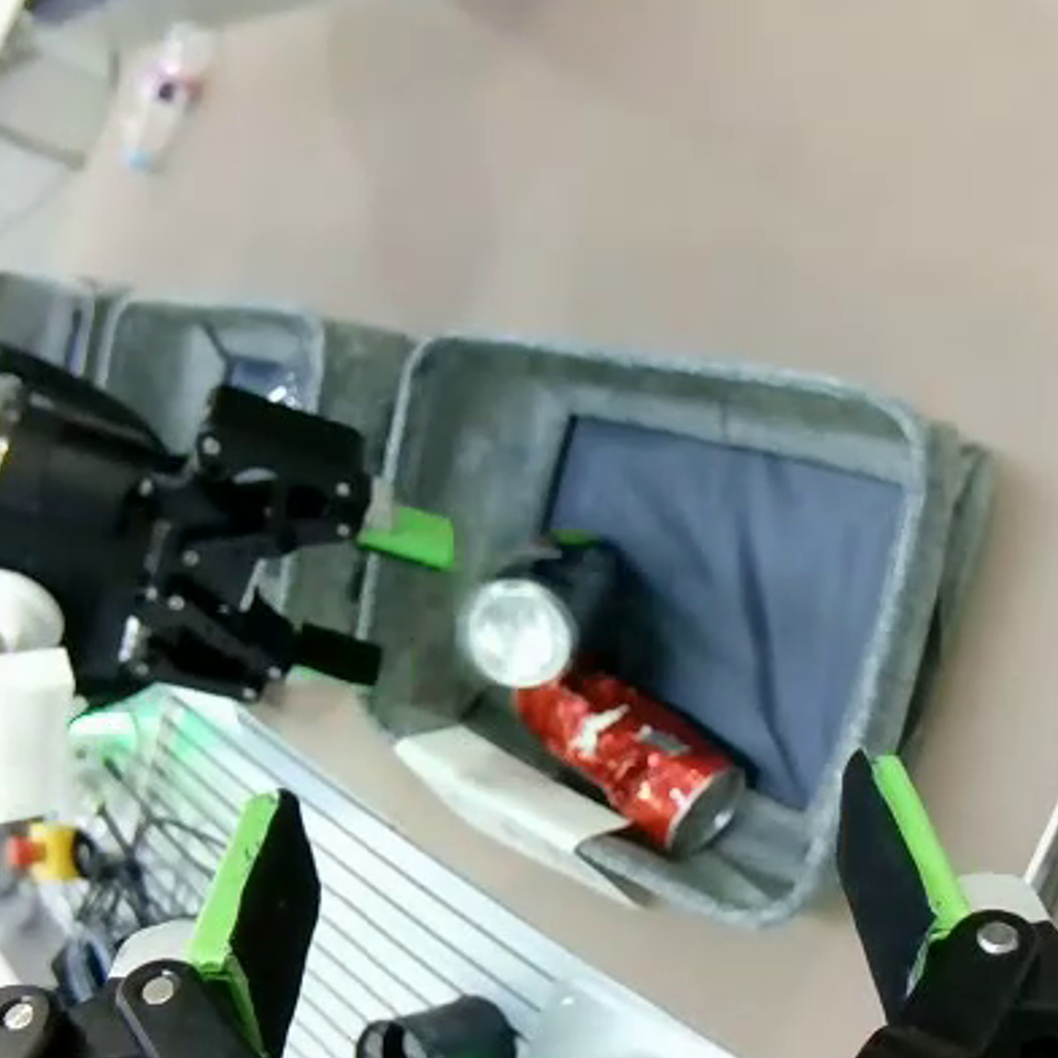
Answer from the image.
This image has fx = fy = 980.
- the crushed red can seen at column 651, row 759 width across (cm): 5.5
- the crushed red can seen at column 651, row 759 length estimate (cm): 11.2
